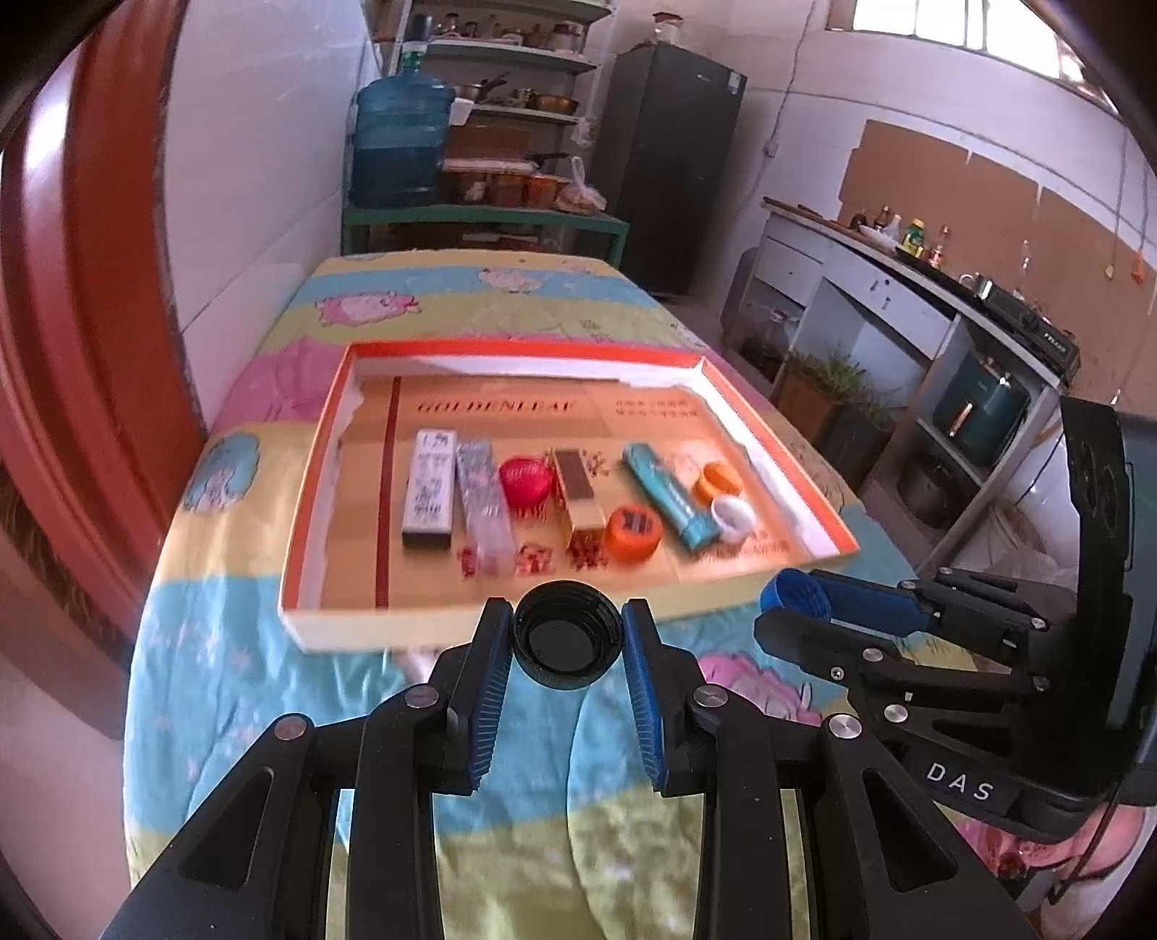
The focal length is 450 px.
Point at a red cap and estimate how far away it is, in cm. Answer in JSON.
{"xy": [525, 483], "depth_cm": 24.0}
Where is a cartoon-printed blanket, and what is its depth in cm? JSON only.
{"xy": [239, 651], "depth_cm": 14.8}
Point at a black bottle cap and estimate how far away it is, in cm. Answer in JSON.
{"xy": [568, 637], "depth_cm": 11.9}
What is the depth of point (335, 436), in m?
0.24
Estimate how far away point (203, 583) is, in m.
0.16
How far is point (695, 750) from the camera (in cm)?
6.6
